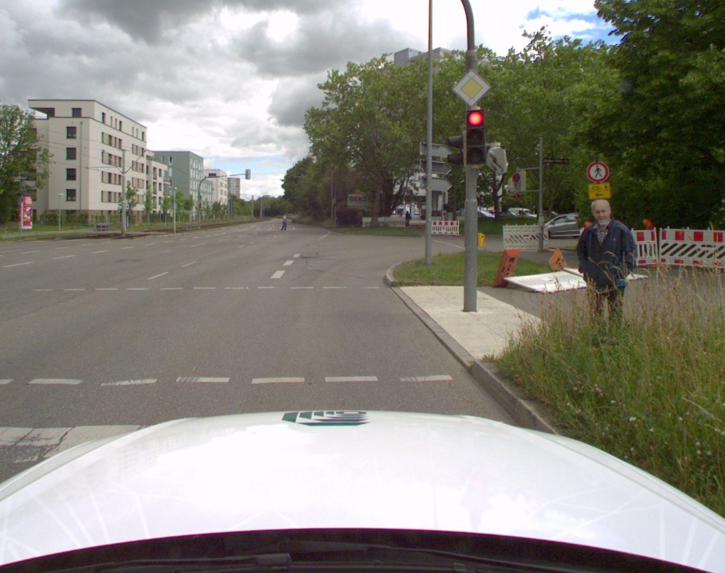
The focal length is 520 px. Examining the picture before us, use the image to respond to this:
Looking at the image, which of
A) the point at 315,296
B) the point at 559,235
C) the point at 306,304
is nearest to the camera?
the point at 306,304

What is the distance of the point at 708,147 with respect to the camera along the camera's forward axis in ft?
53.3

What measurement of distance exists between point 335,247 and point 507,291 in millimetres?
14140

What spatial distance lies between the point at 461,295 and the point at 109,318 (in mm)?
6136

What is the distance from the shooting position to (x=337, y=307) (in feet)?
28.7

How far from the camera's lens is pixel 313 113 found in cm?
4217

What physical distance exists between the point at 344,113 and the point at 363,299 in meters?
37.8

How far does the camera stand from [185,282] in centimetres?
1185

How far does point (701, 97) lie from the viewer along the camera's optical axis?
13997 mm

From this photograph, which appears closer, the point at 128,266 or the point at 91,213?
the point at 128,266

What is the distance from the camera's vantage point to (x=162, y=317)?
25.6 feet

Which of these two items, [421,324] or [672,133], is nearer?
[421,324]

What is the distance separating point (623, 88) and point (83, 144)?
69.8 metres

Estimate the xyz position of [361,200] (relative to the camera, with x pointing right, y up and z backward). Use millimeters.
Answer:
(-306, 9118, -54766)

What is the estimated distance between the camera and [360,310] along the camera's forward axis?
8448 mm

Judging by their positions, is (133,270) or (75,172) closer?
(133,270)

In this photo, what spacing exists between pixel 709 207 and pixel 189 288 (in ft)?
51.2

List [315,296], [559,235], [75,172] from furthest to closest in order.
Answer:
[75,172], [559,235], [315,296]

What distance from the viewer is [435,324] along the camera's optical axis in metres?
7.26

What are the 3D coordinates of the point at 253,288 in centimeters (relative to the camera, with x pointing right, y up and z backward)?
(-232, -4, -1077)

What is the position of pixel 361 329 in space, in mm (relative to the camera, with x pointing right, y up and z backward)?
(-44, -557, -7249)

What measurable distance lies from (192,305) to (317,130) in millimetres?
33349

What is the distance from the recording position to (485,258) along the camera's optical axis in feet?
53.3
